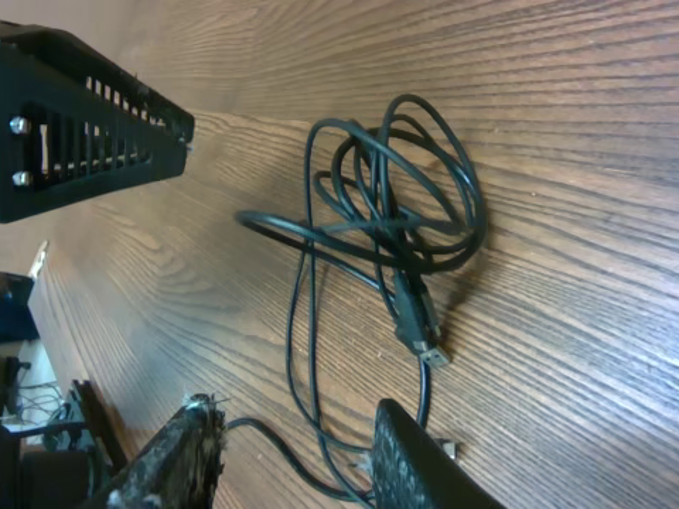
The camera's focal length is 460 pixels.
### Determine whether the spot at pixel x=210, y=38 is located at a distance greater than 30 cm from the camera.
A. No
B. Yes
B

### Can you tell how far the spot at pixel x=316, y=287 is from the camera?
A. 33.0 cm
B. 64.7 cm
A

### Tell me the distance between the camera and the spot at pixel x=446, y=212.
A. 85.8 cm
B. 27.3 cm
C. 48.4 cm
B

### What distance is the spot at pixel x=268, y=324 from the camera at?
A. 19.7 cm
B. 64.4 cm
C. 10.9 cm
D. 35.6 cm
D

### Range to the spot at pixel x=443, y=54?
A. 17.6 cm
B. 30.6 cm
B

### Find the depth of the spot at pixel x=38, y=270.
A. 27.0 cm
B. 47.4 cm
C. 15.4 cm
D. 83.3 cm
D

